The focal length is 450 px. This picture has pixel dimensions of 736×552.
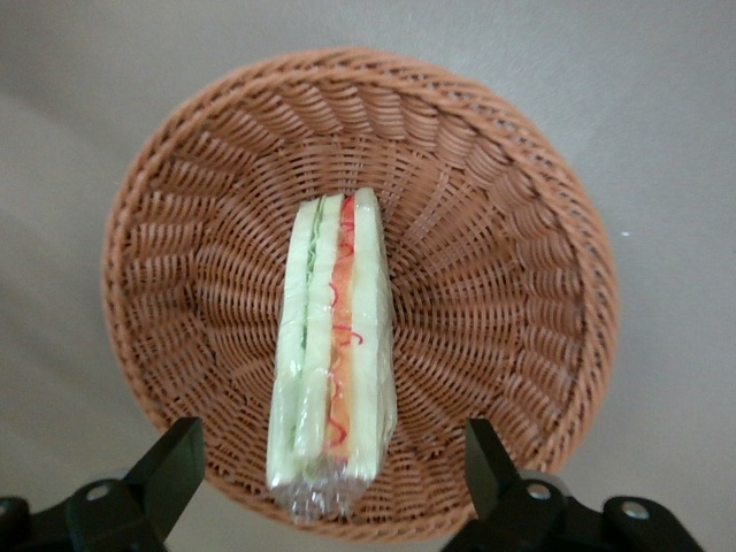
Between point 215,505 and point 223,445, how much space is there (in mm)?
110

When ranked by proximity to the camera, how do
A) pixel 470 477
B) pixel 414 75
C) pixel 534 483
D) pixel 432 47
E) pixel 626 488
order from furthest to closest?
pixel 626 488
pixel 432 47
pixel 414 75
pixel 470 477
pixel 534 483

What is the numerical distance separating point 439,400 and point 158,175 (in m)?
0.222

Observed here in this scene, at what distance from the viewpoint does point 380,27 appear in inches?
9.89

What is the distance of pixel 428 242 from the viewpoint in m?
0.271

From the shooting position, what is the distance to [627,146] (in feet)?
0.819

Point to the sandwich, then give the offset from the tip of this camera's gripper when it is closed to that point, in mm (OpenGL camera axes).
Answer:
(335, 358), offset (-4, 18, -39)

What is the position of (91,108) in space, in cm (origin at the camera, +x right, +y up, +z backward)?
(-18.4, 11.4, -29.2)

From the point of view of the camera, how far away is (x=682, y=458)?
0.983ft

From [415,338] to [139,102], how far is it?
234 mm

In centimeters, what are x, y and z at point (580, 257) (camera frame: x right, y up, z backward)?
(10.2, 1.2, -21.7)

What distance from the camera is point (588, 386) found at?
23.5cm

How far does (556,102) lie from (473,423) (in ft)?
0.639

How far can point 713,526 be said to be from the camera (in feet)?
1.018

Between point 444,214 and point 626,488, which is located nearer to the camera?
point 444,214

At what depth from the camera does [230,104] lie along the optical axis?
225mm

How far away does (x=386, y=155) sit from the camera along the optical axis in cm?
26.0
